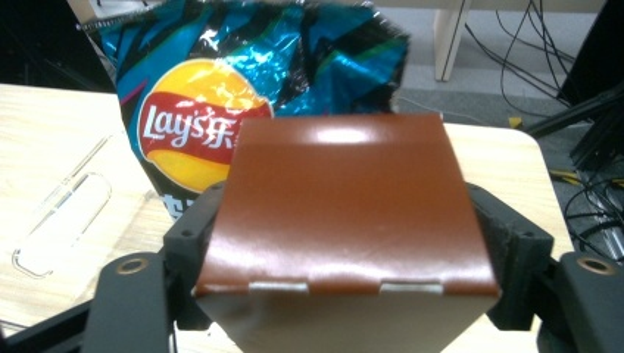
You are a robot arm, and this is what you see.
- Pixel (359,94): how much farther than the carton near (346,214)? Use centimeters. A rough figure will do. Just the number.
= 5
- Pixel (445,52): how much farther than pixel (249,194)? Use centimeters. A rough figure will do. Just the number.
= 137
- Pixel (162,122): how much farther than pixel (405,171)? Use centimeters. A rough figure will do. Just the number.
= 7
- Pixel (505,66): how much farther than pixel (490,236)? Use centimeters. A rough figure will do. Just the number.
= 149
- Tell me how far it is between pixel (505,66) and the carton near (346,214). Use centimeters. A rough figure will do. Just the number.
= 186
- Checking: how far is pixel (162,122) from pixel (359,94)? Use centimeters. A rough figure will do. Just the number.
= 8
